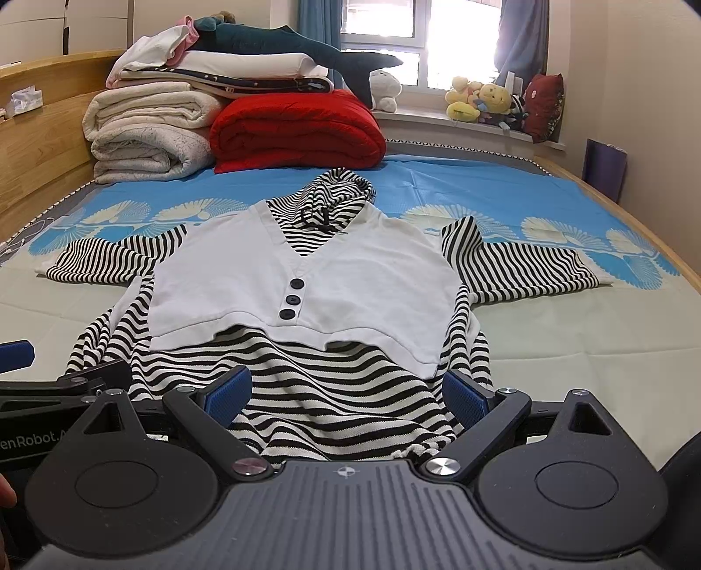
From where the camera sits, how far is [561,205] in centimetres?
81.9

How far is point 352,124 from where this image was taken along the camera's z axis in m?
0.885

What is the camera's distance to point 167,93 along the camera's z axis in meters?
0.841

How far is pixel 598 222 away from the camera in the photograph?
734mm

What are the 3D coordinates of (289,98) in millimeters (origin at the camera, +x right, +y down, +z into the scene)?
(-174, -604, 868)

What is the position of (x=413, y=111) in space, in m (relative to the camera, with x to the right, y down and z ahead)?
(0.329, -0.874, 1.366)

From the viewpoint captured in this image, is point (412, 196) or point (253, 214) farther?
point (412, 196)

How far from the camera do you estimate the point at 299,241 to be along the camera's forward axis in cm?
55.3

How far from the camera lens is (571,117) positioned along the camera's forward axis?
1108 millimetres

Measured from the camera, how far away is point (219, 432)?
0.067m

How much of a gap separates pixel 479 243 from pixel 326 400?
41.1 cm

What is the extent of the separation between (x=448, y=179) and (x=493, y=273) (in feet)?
1.849

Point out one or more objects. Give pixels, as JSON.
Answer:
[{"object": "hem", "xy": [426, 448]}]

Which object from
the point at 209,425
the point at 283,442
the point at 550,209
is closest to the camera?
the point at 209,425

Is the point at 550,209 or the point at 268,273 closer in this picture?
the point at 268,273

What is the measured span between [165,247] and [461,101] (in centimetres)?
145.2

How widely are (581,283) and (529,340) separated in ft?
0.672

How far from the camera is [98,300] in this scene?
0.442 meters
